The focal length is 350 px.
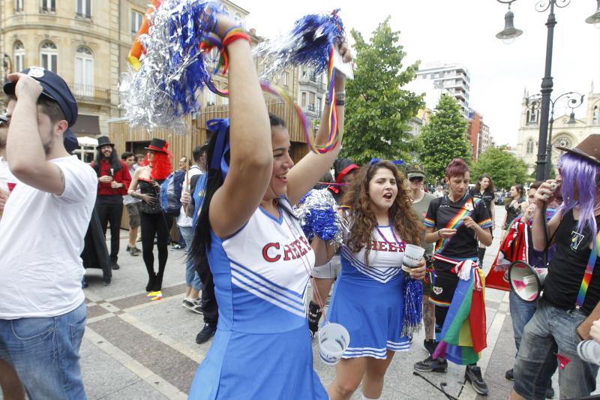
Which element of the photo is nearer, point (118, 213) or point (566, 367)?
point (566, 367)

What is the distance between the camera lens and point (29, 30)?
20.3m

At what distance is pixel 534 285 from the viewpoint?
2309 mm

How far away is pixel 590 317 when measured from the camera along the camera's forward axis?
1807 mm

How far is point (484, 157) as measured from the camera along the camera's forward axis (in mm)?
50156

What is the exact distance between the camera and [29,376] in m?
1.57

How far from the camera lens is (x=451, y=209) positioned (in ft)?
11.4

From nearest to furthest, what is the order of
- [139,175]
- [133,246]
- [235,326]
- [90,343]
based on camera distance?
1. [235,326]
2. [90,343]
3. [139,175]
4. [133,246]

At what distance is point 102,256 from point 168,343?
193 centimetres

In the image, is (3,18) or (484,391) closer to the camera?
(484,391)

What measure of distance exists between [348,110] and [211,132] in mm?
14312

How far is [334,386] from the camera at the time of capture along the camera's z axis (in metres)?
2.28

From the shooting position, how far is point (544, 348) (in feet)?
7.19

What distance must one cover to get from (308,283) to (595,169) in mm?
1827

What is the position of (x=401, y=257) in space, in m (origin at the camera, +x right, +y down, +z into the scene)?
(0.69, 0.39, 2.36)

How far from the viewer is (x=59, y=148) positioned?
5.56 ft

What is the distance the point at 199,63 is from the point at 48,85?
39.5 inches

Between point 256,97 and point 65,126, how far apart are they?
1.28m

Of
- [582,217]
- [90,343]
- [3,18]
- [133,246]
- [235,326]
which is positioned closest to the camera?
[235,326]

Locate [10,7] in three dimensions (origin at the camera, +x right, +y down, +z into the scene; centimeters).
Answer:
(-1724, -1149, 2069)

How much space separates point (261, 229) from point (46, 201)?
3.66 feet

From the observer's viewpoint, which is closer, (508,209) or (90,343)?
(90,343)

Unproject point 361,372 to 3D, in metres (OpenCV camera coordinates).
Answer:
(0.40, 1.11, 2.23)
